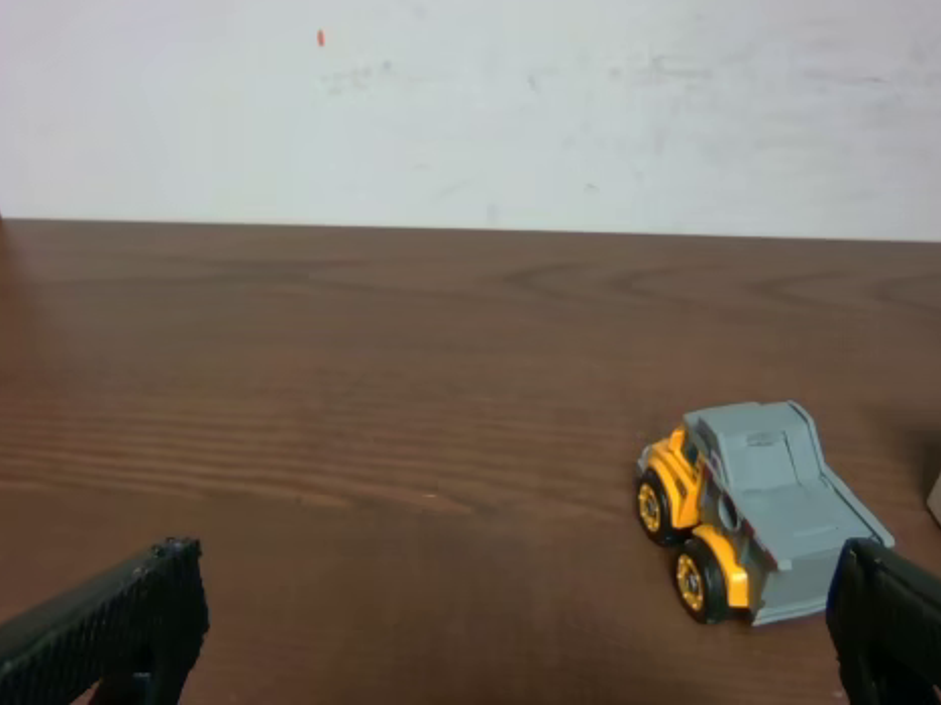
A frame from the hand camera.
the truck @ column 742, row 495 lateral displacement: Right by 90mm.
end effector to the truck @ column 742, row 495 axial: 128mm.
